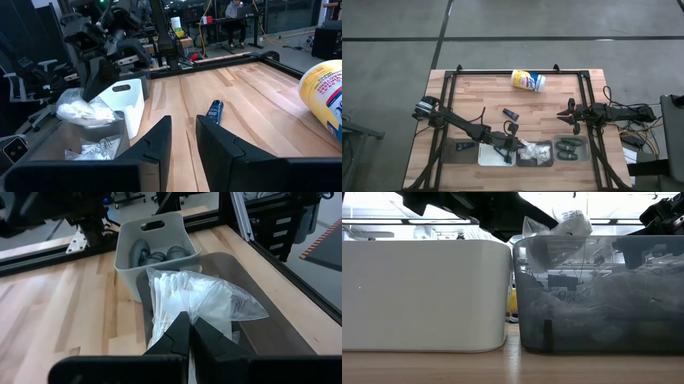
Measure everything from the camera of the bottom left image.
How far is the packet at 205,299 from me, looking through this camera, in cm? Approximately 12 cm.
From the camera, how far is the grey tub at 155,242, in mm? Its depth is about 409 mm.
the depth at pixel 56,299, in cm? Somewhere near 36 cm.
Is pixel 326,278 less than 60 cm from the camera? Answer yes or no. No.
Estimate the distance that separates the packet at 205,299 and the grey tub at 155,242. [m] I get 0.32 m.
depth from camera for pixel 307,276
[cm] 140 cm, roughly.
